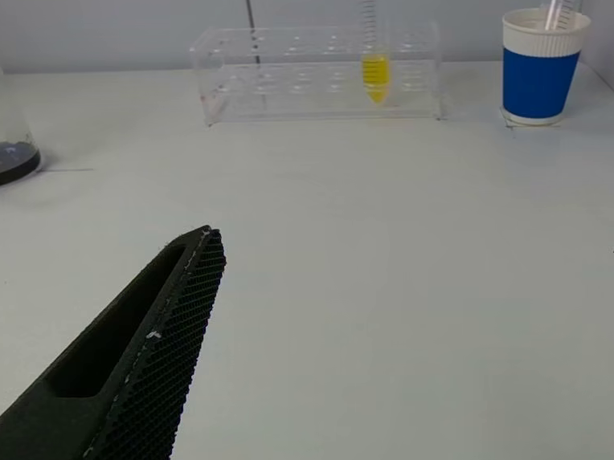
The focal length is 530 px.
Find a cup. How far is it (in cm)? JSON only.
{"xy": [542, 50], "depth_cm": 45.0}
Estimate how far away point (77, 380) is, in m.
0.081
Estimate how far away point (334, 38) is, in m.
0.658
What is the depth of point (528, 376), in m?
0.263
